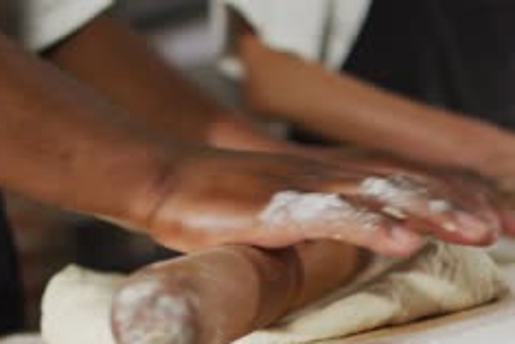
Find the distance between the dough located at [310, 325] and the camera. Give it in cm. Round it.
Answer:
62
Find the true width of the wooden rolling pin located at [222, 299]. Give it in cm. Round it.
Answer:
4
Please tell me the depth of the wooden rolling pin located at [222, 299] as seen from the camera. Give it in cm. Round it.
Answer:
51
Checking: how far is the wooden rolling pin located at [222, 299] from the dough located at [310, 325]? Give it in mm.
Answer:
114
